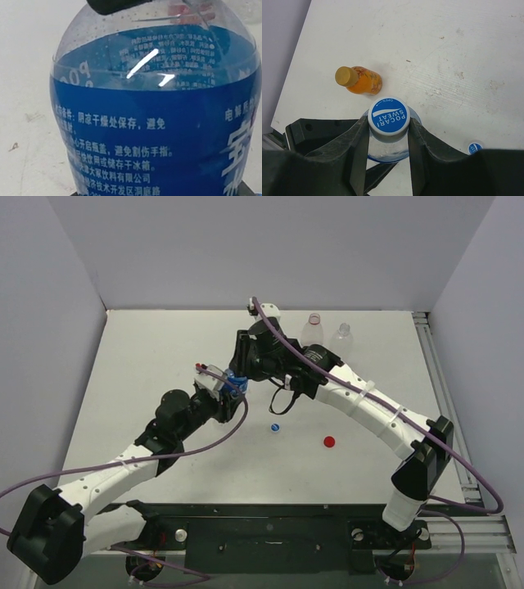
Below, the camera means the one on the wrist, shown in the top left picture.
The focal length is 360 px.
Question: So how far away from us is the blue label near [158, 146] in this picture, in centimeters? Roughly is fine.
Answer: 8 centimeters

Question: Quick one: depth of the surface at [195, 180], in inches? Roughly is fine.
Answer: 3 inches

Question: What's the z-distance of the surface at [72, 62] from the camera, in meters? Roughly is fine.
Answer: 0.08 meters

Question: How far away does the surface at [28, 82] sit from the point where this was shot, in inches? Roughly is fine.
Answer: 17 inches

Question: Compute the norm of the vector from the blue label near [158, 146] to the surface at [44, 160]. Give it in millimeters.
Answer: 310 millimeters

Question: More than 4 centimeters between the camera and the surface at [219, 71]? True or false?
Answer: true

